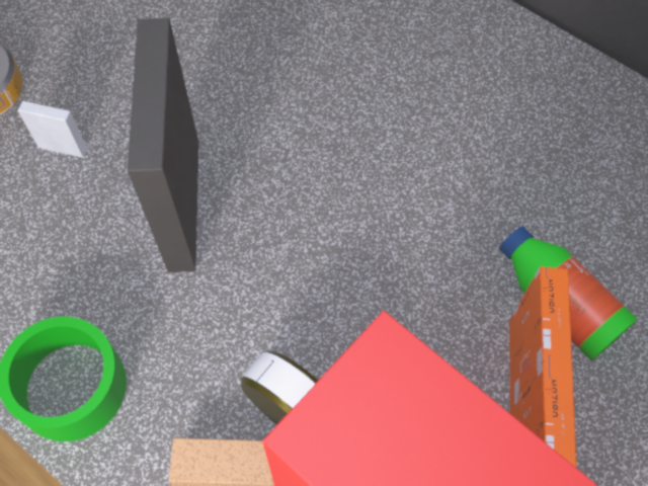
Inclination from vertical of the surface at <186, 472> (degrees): 90 deg
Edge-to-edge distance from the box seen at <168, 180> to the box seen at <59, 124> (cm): 8 cm
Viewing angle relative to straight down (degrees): 26 deg
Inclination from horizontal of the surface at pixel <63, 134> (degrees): 90 deg
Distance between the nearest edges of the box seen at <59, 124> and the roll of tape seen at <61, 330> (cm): 18 cm
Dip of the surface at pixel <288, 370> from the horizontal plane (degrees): 12 deg
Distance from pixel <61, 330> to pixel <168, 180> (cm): 17 cm
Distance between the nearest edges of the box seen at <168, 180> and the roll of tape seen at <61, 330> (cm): 8 cm
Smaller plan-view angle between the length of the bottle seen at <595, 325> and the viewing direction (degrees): 40 deg
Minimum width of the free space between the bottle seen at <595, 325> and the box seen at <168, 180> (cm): 27 cm
